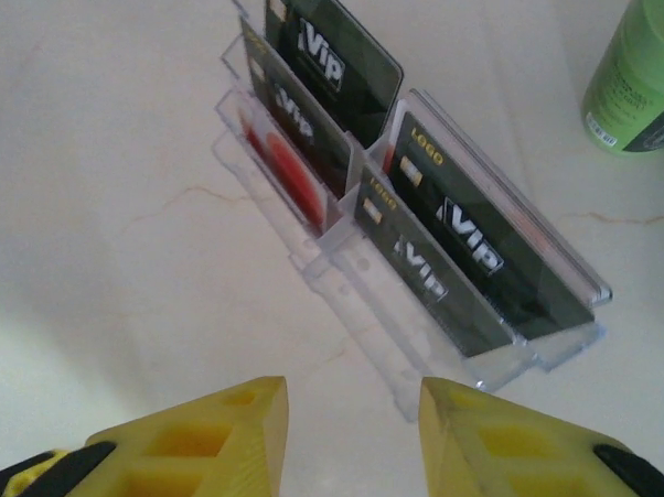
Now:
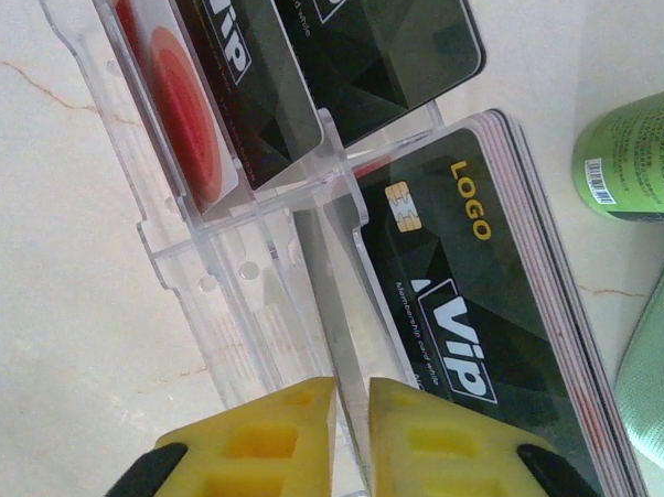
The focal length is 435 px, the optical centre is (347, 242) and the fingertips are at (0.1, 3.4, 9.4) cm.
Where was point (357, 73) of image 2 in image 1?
[361, 106]
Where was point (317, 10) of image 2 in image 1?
[334, 86]
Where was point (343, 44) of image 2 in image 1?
[350, 97]
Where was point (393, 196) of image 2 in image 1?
[404, 167]
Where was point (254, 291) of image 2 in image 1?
[371, 279]
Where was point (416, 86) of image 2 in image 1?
[387, 97]
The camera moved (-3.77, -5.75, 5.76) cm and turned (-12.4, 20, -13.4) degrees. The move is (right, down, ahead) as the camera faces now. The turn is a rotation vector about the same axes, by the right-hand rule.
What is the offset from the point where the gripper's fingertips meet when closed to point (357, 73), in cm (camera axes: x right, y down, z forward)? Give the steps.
In image 1: (361, 106)
Lens distortion: small
With the camera's turn undone = (361, 106) rotated by (12.4, -20, 13.4) degrees = (248, -26)
Disparity in x = 248 - 357 = -109 px
Pixels from centre = 248 - 347 = -99 px
Depth = (focal length * move right - pixels from centre * move ahead) / disparity = (435 * (-3.77) - (-99) * 5.76) / (-109) = (-1639.95 - (-570.24)) / (-109) = -1069.71 / (-109) = 9.8 cm
Right of the camera = (x - centre x) * depth / focal length = (357 - 347) * 9.8 / 435 = 0.2 cm
Down from the camera = (y - centre y) * depth / focal length = (73 - 242) * 9.8 / 435 = -3.8 cm
From the fingertips = (right, down, depth) - fingertips = (0.2, -3.8, 9.8) - (0.1, 3.4, 9.4) = (0.1, -7.2, 0.4) cm
Between the fingers? no
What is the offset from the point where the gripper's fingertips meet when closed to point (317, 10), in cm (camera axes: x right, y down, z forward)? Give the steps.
In image 1: (334, 86)
Lens distortion: small
With the camera's turn undone = (334, 86) rotated by (12.4, -20, 13.4) degrees = (221, -64)
Disparity in x = 221 - 317 = -96 px
Pixels from centre = 221 - 347 = -126 px
Depth = (focal length * move right - pixels from centre * move ahead) / disparity = (435 * (-3.77) - (-126) * 5.76) / (-96) = (-1639.95 - (-725.76)) / (-96) = -914.19 / (-96) = 9.5 cm
Right of the camera = (x - centre x) * depth / focal length = (317 - 347) * 9.5 / 435 = -0.7 cm
Down from the camera = (y - centre y) * depth / focal length = (10 - 242) * 9.5 / 435 = -5.1 cm
From the fingertips = (right, down, depth) - fingertips = (-0.7, -5.1, 9.5) - (0.1, 3.4, 9.4) = (-0.8, -8.5, 0.1) cm
Between the fingers? no
